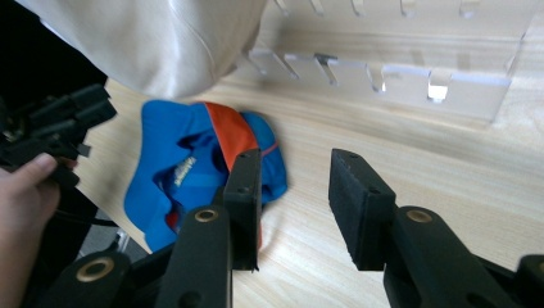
### Between the blue cap at (185, 167) and the point at (402, 39), which is further from where the shot was taken?
The blue cap at (185, 167).

### From the camera, how far is the point at (41, 128)? I need it in m.
Approximately 0.312 meters.

### Verify: the point at (447, 112) has smaller depth from the camera than the point at (293, 145).
Yes.

### The point at (46, 105) nearer to the lens than the point at (127, 167)?
Yes.

